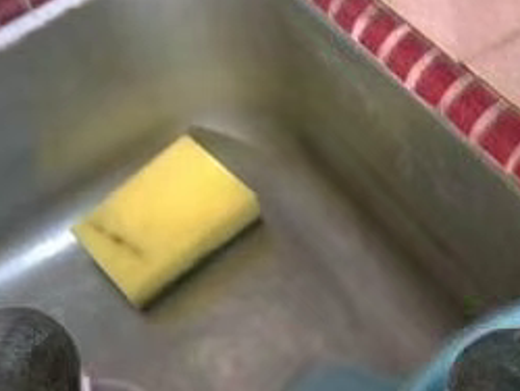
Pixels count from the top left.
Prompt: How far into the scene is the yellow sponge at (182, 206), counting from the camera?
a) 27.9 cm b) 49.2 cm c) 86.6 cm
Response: b

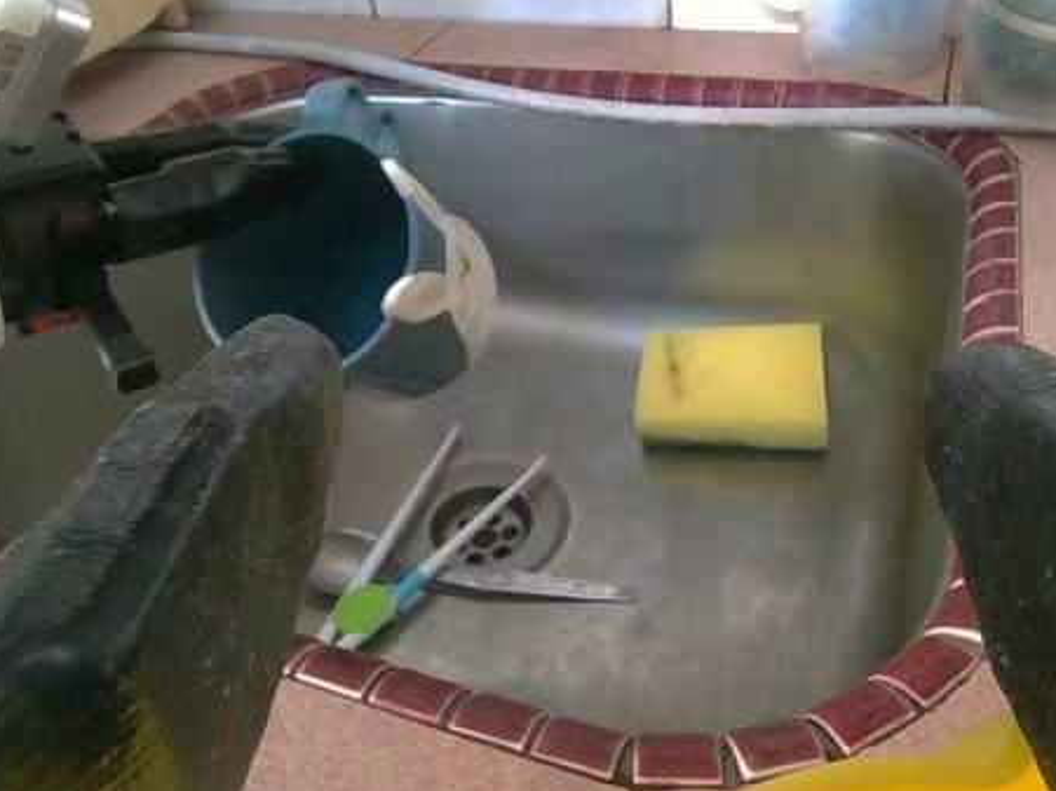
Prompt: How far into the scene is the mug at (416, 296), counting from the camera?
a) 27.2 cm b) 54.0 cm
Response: a

